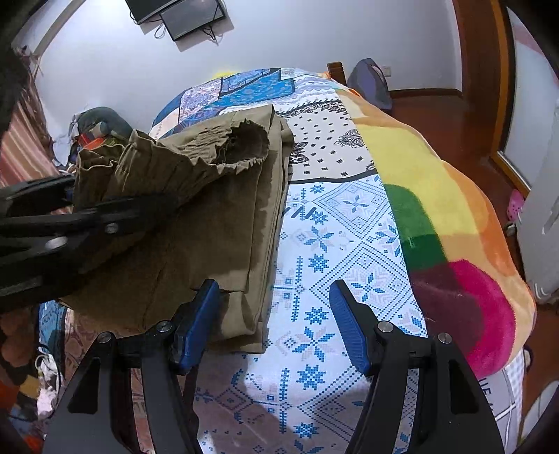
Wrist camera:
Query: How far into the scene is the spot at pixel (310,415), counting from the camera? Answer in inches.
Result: around 3.0 in
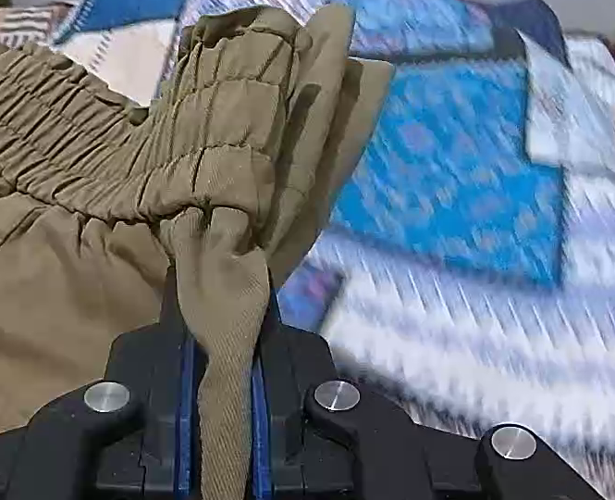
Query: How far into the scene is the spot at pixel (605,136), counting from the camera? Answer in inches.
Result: around 18.0 in
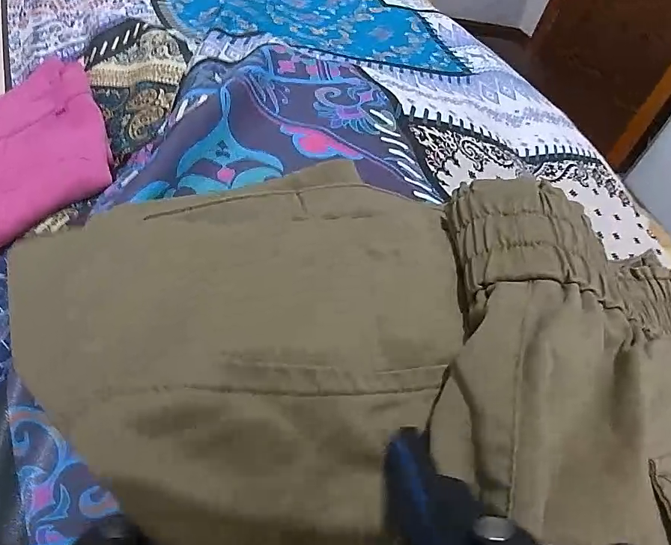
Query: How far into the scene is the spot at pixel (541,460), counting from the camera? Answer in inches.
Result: around 4.3 in
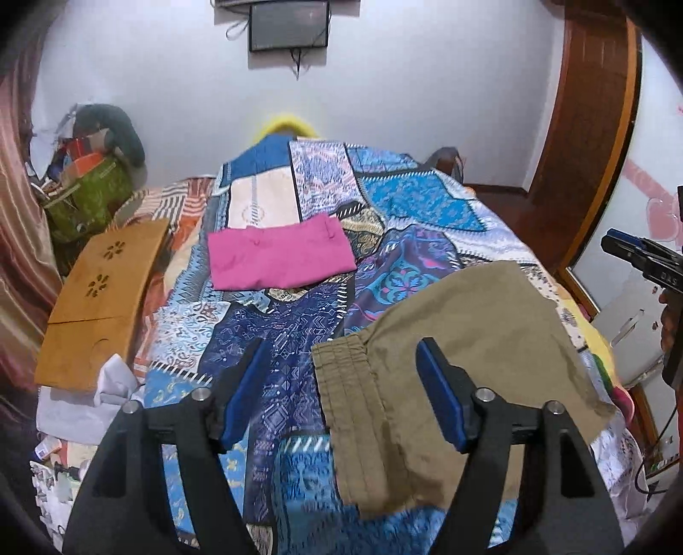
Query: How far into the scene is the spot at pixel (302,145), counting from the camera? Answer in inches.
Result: around 27.1 in
